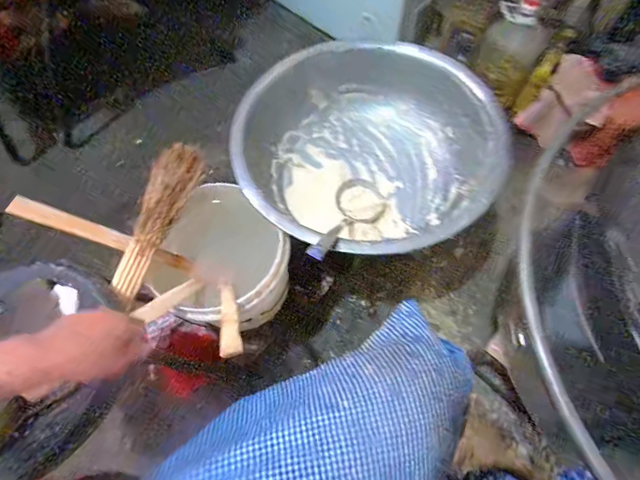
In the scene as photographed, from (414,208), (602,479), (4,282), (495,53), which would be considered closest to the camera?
(602,479)

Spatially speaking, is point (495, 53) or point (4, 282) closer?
point (4, 282)

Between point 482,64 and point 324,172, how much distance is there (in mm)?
698

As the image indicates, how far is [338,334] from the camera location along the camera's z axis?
3.112ft

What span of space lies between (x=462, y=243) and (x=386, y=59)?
0.520 m

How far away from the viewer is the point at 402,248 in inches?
24.25

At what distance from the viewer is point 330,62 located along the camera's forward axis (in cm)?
83.0

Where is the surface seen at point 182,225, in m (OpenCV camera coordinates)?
(-0.244, -0.026, 0.627)

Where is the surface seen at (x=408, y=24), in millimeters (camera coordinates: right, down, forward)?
(290, -707, 1158)

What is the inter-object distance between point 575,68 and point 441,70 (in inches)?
18.24

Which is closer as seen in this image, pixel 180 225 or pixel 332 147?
pixel 180 225

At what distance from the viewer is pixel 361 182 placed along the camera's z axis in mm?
793

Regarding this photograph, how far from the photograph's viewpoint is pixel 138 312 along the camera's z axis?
20.24 inches

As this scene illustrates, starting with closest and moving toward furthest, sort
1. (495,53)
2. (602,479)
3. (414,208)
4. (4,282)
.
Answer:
(602,479)
(4,282)
(414,208)
(495,53)

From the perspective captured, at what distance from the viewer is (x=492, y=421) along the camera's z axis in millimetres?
838

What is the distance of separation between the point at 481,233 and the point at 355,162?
41.9 cm

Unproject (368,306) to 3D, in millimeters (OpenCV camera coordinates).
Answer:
(133, 182, 962)

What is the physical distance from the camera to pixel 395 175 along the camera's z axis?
2.808 ft

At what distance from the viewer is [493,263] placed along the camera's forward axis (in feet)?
3.171

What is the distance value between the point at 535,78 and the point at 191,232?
42.22 inches

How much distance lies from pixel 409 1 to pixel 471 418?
48.14 inches

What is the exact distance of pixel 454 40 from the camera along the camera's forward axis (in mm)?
1137

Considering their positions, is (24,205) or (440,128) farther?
(440,128)
